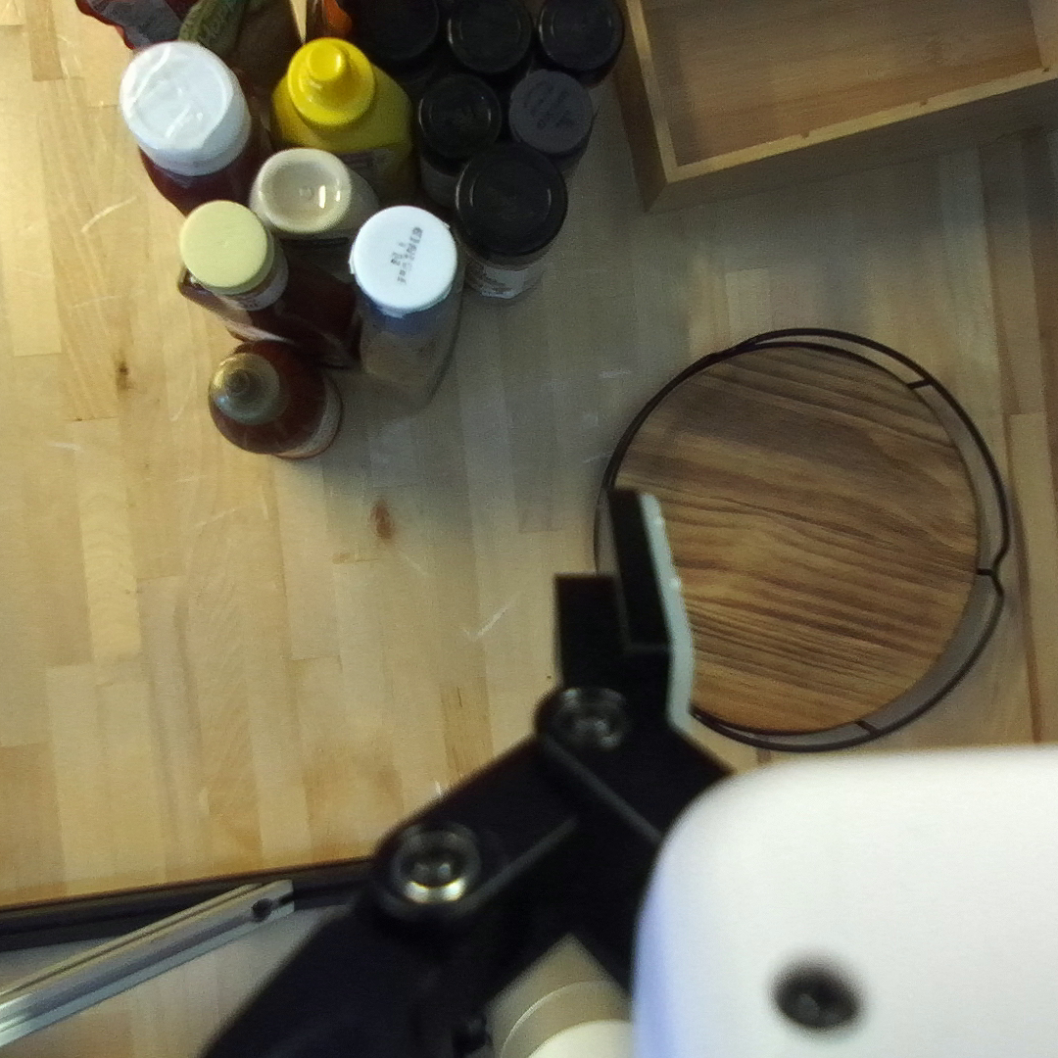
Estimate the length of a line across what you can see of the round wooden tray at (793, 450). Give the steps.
True size ≈ 24.8 cm
Edges: (749, 343), (896, 726)
Size in pixels = √((896 - 749)² + (726 - 343)²) = 410 px
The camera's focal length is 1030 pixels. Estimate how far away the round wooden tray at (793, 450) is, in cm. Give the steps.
Distance from the camera = focal length · true size / size in pixels = 1030 · 24.8 / 410 = 62.3 cm
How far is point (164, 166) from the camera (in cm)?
46.8
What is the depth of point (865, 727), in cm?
61.7
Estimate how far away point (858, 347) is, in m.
0.637
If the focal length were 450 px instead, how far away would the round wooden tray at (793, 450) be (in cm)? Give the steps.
Distance from the camera = focal length · true size / size in pixels = 450 · 24.8 / 410 = 27.2 cm
